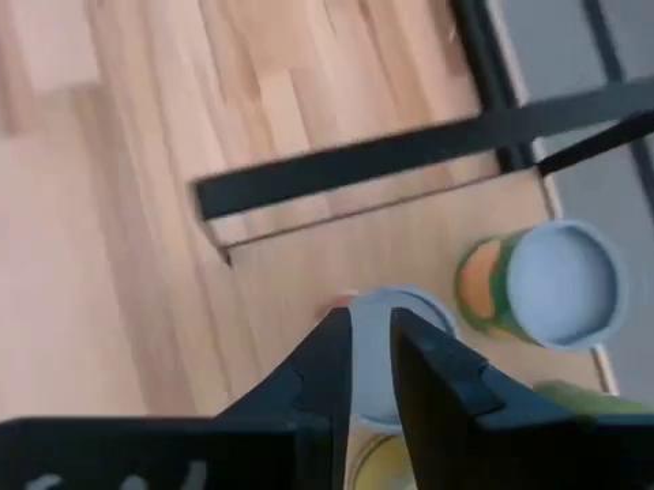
The range from the camera to the spot at pixel (335, 66) is 310 mm.
From the lens, the spot at pixel (532, 324) is about 212 mm away.
distance from the spot at pixel (335, 66) to the spot at pixel (38, 368) is roughly 270 mm
